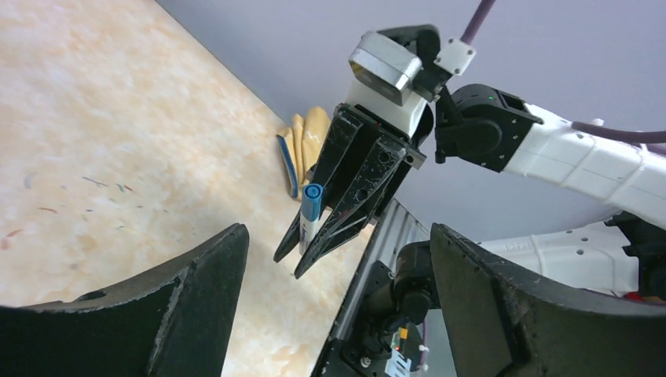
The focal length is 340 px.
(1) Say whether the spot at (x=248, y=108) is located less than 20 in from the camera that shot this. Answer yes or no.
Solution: no
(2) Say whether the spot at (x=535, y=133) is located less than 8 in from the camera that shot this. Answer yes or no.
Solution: no
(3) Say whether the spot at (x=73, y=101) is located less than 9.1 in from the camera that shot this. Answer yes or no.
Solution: no
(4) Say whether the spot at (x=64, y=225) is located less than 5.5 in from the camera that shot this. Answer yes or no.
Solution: no
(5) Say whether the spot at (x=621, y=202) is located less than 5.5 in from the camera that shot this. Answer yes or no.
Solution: no
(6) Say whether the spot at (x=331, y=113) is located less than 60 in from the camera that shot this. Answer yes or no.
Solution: yes
